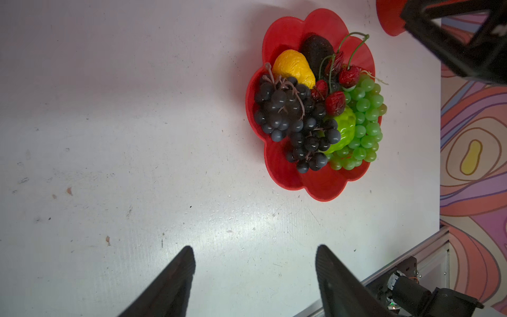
Q: How much more forward travel do the fingers need to be level with the fruit bowl @ [324, 183]? Answer in centimetres. Number only.
A: 17.5
Q: How much reach is still needed along the approach axis to get level with the bumpy lime-green fruit @ [346, 120]? Answer in centimetres. Number only.
A: 17.6
Q: How far must the end effector travel sideways and vertically to aim directly at the bumpy lime-green fruit @ [346, 120]? Answer in centimetres.
A: right: 12.9, up: 1.9
Q: Right or left: which way to slide the gripper toward the fruit bowl @ [324, 183]?
A: right
